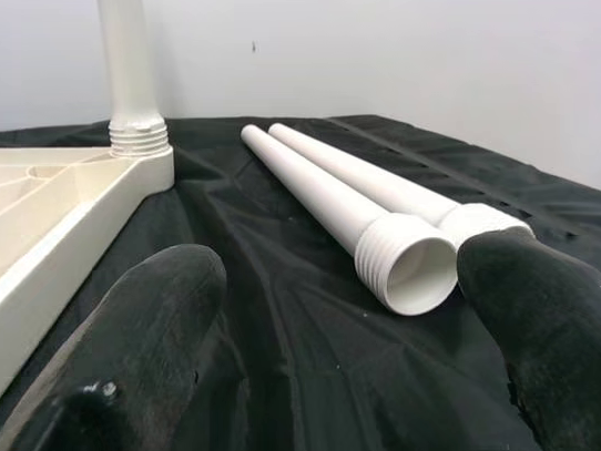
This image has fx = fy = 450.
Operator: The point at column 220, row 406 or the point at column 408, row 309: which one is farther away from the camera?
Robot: The point at column 408, row 309.
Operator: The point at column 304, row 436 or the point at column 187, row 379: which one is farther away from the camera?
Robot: The point at column 304, row 436.
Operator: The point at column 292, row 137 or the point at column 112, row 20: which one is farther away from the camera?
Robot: The point at column 292, row 137.
